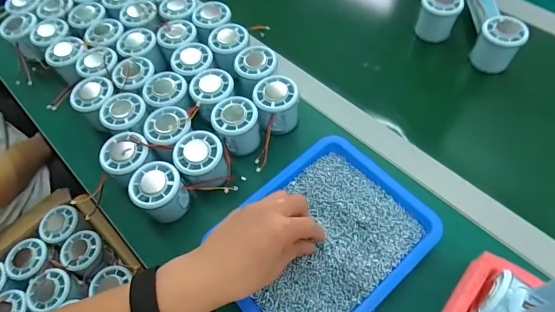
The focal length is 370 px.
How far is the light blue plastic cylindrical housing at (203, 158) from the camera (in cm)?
44.7
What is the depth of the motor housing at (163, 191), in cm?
42.9
